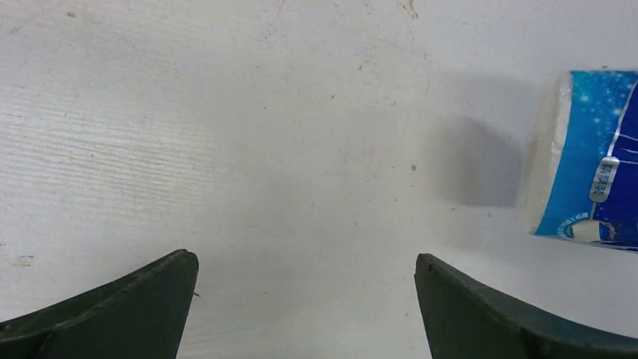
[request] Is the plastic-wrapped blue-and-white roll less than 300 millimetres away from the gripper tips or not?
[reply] yes
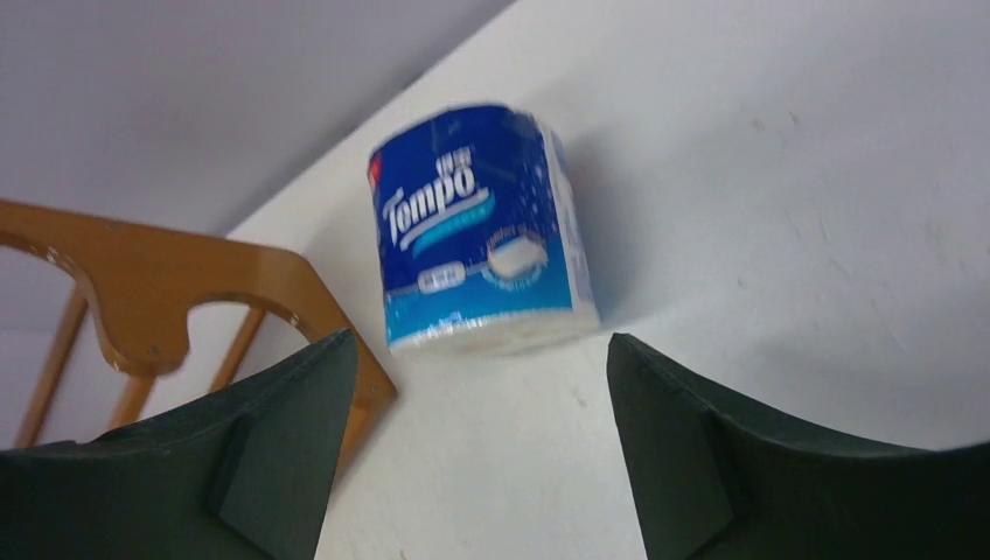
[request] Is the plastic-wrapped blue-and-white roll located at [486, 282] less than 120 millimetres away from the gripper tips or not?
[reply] yes
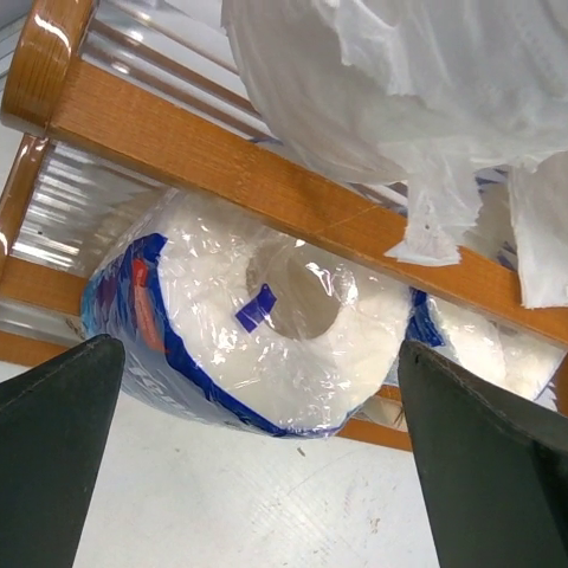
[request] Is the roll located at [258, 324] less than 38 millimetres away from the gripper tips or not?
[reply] yes
